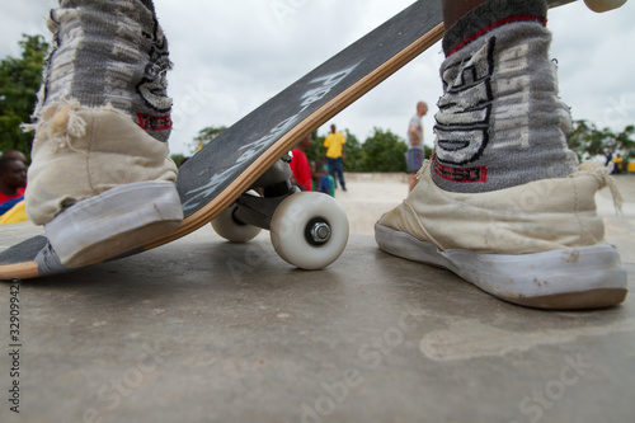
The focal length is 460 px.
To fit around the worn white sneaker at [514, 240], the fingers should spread 0.098 meters.
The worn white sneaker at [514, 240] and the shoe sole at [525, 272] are 0.028 meters apart.
